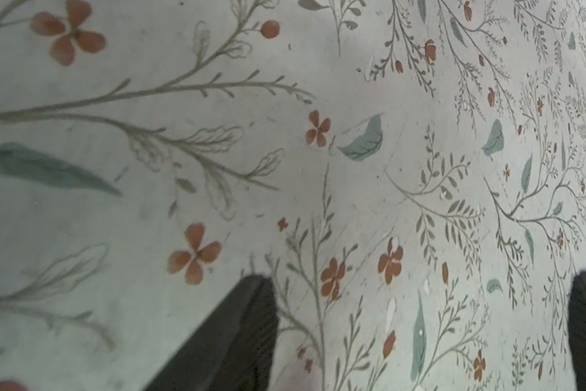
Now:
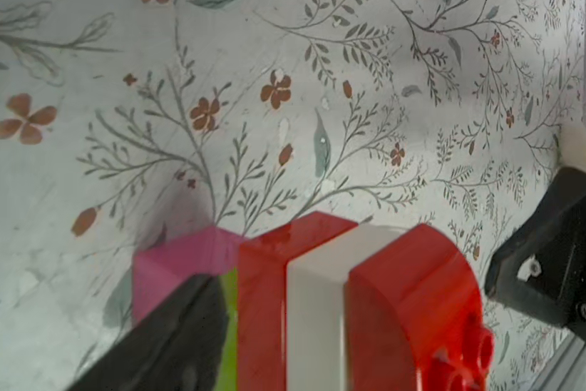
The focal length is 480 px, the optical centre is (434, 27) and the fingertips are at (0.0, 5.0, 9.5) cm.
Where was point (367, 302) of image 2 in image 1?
out of view
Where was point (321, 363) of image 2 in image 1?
out of view
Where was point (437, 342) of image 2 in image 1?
out of view
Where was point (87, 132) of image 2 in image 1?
[238, 279]
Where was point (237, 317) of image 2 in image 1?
out of view
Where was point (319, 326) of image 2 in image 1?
out of view
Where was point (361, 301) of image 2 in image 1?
out of view
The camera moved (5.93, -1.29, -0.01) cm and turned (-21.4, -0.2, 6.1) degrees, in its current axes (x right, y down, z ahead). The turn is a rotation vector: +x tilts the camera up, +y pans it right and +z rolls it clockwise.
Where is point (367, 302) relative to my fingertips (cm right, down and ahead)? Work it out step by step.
Same point in image 1: out of view, so can't triangulate
Depth by eye ~ 11.1 cm
Right of the camera ~ -1.5 cm
Down from the camera ~ 6.0 cm
From the fingertips = (right, down, depth) - fingertips = (-1.5, 6.0, 11.1) - (0.0, 5.0, 9.5) = (-1.5, 1.0, 1.6) cm
Between the fingers? maybe
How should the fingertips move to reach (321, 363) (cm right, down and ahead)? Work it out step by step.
Same point in image 1: out of view, so can't triangulate
Depth by eye ~ 11.8 cm
Right of the camera ~ -2.8 cm
Down from the camera ~ 7.8 cm
From the fingertips = (right, down, depth) - fingertips = (-2.8, 7.8, 11.8) - (0.0, 5.0, 9.5) = (-2.8, 2.8, 2.3) cm
Between the fingers? no
